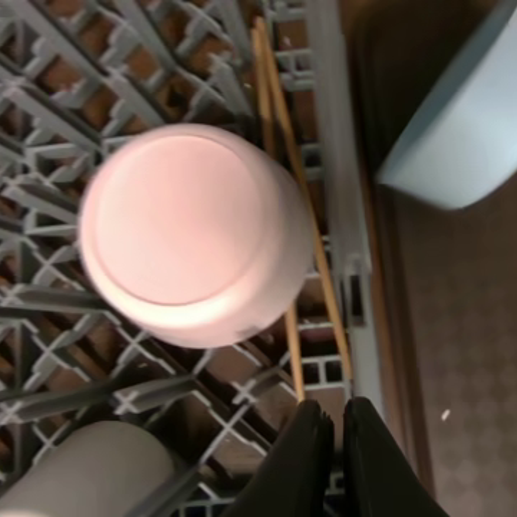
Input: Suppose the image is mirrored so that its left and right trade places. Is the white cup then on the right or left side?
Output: Right
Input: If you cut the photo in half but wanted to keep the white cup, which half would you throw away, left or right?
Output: Right
